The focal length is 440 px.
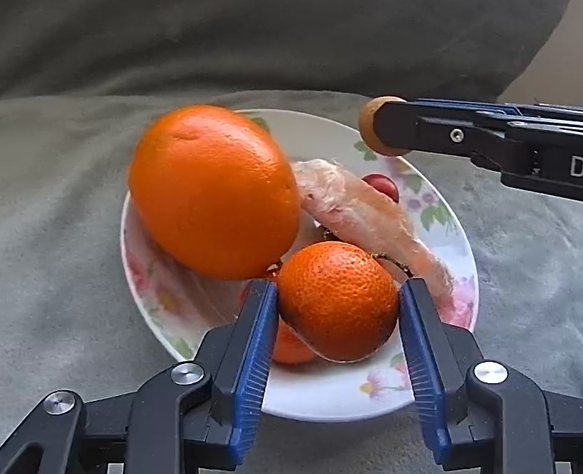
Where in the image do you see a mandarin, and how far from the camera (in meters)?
(339, 300), 0.114 meters

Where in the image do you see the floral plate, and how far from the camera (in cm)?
[440,218], 24.2 cm

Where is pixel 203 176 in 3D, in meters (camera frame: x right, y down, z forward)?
(-0.032, -0.021, 0.153)

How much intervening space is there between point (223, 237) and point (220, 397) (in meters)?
0.087

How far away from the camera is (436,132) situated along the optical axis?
150mm

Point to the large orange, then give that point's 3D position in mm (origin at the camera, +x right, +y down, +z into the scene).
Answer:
[215, 190], at (-27, -16, 154)

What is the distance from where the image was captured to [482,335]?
0.233 metres

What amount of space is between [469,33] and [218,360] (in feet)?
1.244

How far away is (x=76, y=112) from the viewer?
9.45 inches

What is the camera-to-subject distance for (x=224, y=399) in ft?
0.261

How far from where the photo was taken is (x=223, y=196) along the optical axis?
15.5 centimetres

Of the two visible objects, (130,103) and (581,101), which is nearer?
(130,103)

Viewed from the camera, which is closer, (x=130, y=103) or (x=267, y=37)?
(x=130, y=103)

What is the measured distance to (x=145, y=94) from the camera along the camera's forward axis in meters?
0.292

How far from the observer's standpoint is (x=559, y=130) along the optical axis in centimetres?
9.9

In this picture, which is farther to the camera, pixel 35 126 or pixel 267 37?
pixel 267 37

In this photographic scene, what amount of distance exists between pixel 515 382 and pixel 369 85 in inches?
13.09

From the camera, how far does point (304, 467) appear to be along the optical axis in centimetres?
16.4

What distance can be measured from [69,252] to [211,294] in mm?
72

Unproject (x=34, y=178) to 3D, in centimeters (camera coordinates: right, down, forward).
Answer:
(-14.0, -2.7, 20.6)
